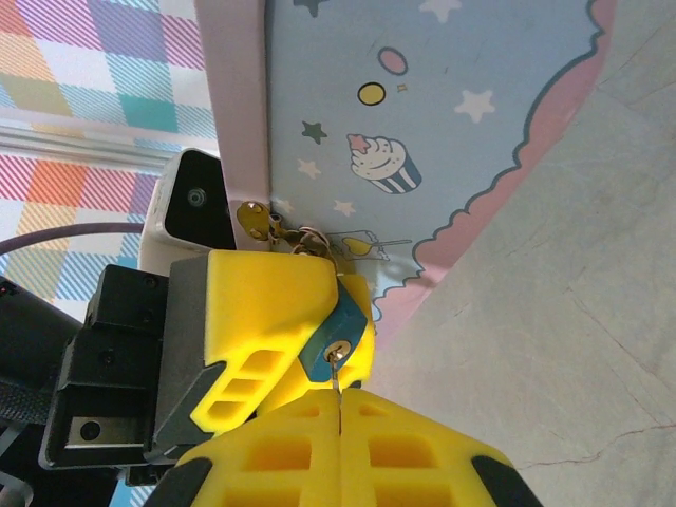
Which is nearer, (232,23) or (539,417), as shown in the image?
(232,23)

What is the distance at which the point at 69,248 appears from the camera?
749mm

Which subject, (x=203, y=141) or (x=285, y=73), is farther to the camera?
(x=203, y=141)

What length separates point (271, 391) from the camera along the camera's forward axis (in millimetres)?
129

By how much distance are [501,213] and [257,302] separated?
0.145m

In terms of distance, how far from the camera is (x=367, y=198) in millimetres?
109

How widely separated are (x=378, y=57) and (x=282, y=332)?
6.9 cm

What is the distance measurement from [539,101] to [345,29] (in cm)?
3.6

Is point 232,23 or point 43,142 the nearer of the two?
point 232,23

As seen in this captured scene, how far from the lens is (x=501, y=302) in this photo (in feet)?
0.654

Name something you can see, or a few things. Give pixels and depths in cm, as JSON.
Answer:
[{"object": "small blue padlock", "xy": [340, 337], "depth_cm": 11.3}, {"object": "pale blue cartoon tin", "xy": [444, 127], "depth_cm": 8.2}, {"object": "key", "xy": [334, 372], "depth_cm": 11.9}]

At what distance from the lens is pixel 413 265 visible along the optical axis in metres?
0.122

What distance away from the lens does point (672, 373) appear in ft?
0.391

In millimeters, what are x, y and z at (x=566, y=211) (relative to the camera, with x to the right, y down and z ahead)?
(93, -17, 165)

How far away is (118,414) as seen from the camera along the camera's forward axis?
0.141m

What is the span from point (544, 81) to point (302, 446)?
73mm

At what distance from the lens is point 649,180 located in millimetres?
132

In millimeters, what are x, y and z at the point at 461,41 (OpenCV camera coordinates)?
(21, -35, 68)
